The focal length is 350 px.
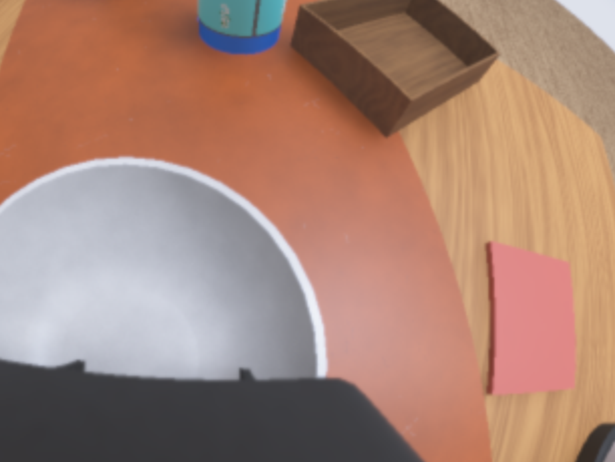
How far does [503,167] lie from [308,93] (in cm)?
15.6

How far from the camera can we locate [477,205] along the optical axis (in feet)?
0.713

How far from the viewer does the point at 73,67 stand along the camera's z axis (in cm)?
18.1

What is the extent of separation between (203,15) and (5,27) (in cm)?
19.3

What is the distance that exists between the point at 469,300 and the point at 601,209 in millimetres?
230

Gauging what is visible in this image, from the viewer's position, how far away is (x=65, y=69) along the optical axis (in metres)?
0.179

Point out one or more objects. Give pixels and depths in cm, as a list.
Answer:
- tile (529, 322): 19.0 cm
- bowl (133, 280): 14.1 cm
- tray (398, 45): 25.7 cm

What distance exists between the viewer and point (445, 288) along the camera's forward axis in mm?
186

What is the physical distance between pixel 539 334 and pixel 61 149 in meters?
0.310

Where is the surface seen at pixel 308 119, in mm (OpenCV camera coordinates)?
(2, -66, 204)

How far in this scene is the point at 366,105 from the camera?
0.210 m

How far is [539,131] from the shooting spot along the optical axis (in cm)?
28.0

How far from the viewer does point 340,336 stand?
16.1 centimetres

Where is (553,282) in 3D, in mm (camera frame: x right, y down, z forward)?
(177, 33, 208)

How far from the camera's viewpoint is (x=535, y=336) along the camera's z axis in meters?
0.188
